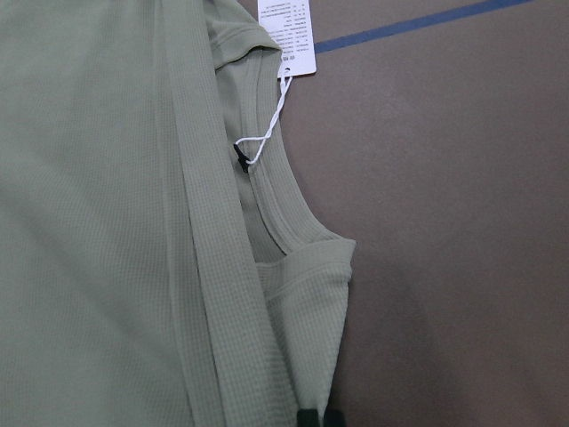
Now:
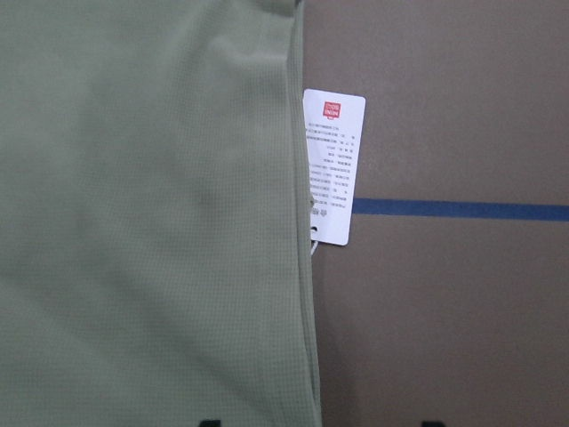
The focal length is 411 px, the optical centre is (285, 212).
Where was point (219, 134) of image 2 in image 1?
[197, 31]
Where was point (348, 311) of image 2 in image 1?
[329, 114]
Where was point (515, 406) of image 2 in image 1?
[485, 138]
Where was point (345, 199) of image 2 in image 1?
[307, 44]
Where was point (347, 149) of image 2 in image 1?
[300, 14]
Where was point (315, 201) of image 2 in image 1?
[283, 52]
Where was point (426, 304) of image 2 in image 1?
[391, 92]
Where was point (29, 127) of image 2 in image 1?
[55, 68]
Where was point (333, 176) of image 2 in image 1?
[294, 33]
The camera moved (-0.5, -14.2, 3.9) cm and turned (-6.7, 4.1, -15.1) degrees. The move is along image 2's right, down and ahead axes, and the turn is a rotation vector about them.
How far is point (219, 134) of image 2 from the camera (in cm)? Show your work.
In image 1: (197, 31)
Lens distortion: small
Corrected for the turn = (197, 31) rotated by (6.7, -4.1, 15.1) degrees = (221, -55)
Disparity in y = -55 - 134 = -189 px
Pixels from centre = -55 - 212 = -267 px
Depth = (focal length × move down - pixels from centre × move ahead) / disparity = (411 × (-14.2) - (-267) × 3.9) / (-189) = (-5836.2 - (-1041.3)) / (-189) = -4794.9 / (-189) = 25.4 cm
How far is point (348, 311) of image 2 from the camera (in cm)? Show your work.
In image 1: (329, 114)
Lens distortion: small
Corrected for the turn = (329, 114) rotated by (6.7, -4.1, 15.1) degrees = (332, 75)
Disparity in y = 75 - 311 = -236 px
Pixels from centre = 75 - 212 = -137 px
Depth = (focal length × move down - pixels from centre × move ahead) / disparity = (411 × (-14.2) - (-137) × 3.9) / (-236) = (-5836.2 - (-534.3)) / (-236) = -5301.9 / (-236) = 22.5 cm
